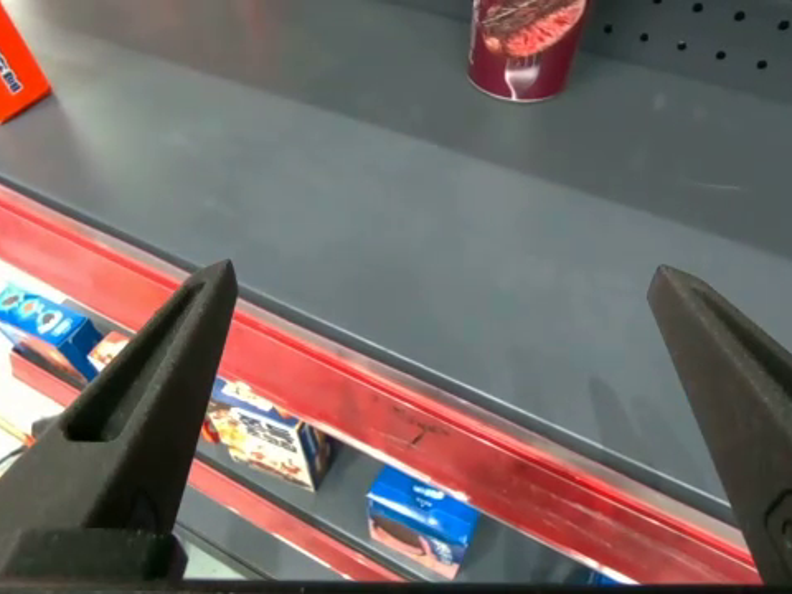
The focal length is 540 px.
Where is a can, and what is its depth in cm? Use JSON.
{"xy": [527, 30], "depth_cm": 33.4}
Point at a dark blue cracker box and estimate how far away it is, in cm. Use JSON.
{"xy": [423, 522], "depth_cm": 44.9}
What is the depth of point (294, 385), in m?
0.254
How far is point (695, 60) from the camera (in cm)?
38.7
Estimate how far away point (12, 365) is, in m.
0.610
